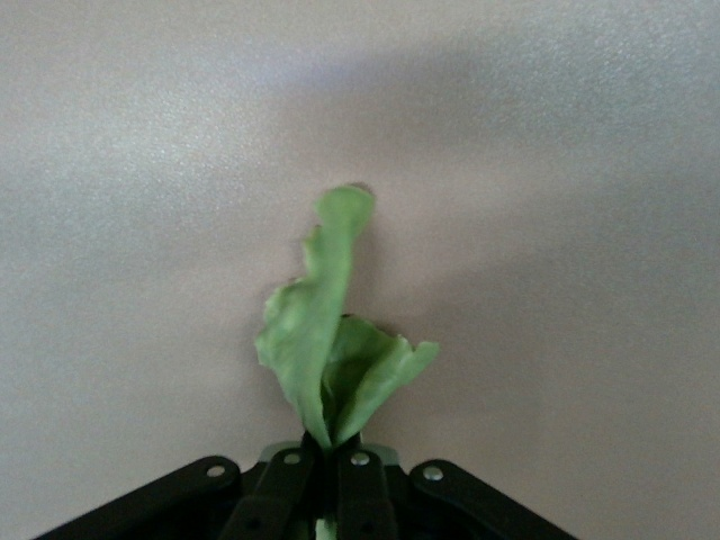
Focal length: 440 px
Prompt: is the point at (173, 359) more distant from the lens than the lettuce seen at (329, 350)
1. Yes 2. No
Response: 1

